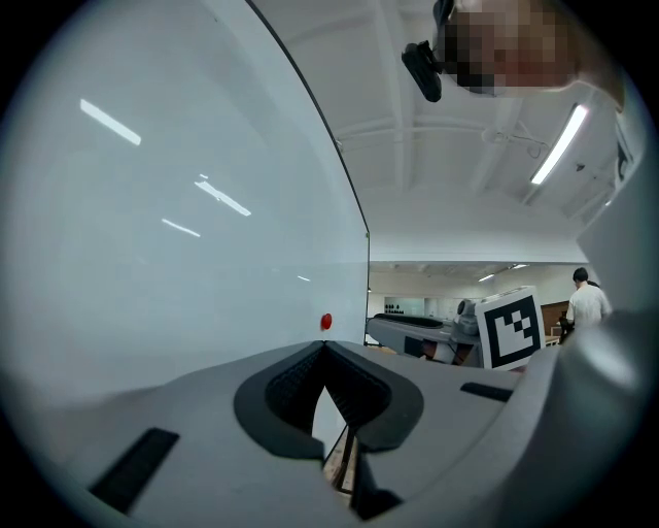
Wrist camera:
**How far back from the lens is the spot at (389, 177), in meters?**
Somewhere near 2.564 m.

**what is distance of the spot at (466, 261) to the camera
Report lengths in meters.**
That's 2.288 m.

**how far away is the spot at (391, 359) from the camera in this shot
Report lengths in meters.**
It's roughly 0.075 m from the lens.

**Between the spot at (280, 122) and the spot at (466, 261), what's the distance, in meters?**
They're about 3.332 m apart.

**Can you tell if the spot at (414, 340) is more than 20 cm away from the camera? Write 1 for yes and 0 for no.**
0

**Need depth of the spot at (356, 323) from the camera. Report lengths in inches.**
Around 20.0 in.

